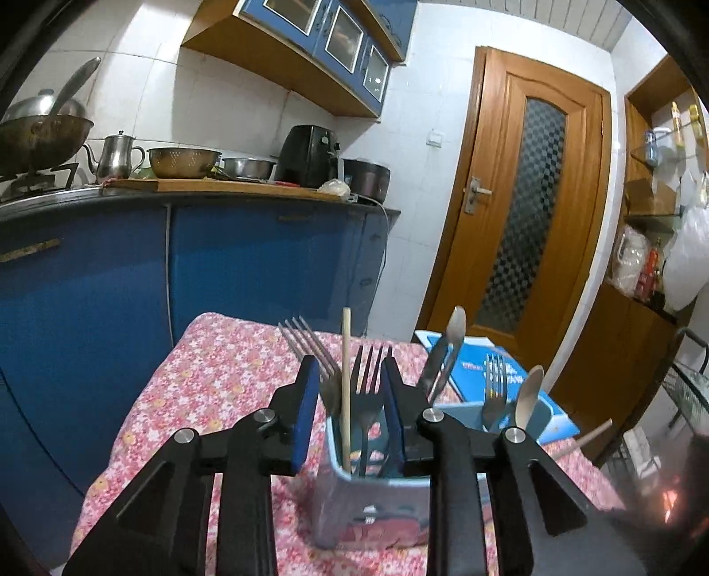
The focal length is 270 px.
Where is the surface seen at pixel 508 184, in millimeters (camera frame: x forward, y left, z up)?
(1104, -762, 545)

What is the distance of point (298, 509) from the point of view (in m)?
0.171

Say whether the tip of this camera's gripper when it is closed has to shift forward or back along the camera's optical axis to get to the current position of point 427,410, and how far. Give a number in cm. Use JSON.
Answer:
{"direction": "back", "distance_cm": 5.1}

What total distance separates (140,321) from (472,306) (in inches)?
54.63

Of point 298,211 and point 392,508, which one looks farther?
point 298,211

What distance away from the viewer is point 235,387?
286mm

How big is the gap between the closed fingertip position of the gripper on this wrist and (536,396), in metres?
0.171

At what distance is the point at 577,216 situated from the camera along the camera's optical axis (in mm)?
1017

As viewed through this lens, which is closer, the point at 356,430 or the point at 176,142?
the point at 356,430

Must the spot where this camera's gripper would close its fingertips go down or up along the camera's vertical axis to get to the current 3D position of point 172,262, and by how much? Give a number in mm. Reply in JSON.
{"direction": "up", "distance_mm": 96}

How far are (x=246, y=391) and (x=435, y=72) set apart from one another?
69.15 inches

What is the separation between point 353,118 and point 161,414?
1.710 metres

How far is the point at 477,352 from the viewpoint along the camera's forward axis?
1.602 feet

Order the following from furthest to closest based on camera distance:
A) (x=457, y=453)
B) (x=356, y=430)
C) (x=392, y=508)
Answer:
(x=356, y=430) → (x=392, y=508) → (x=457, y=453)

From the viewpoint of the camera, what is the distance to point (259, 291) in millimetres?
683

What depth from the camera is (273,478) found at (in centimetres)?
19.0

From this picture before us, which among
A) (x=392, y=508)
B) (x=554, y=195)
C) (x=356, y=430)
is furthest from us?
(x=554, y=195)

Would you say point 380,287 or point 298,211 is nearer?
point 298,211

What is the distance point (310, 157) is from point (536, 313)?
1.349 meters

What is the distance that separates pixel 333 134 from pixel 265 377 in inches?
41.25

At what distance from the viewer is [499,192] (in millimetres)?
1130

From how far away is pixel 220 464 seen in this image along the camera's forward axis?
0.062 m

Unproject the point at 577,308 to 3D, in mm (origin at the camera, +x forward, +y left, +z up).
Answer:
(1127, -1232, -68)

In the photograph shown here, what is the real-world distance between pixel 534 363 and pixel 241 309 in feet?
4.971

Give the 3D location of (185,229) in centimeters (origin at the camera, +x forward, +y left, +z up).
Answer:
(41.9, 30.7, 12.1)

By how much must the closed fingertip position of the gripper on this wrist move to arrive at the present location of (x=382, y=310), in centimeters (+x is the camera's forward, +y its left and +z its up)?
(151.6, -17.7, -5.6)

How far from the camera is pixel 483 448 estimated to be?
6.4cm
